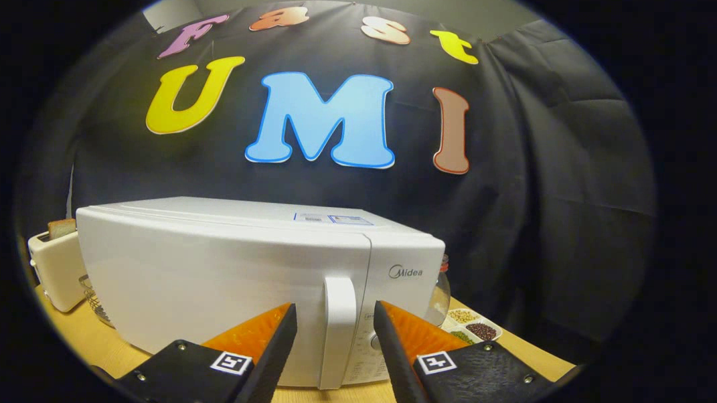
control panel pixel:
404,291
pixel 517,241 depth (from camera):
57 cm
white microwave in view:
yes
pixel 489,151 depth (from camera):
59 cm
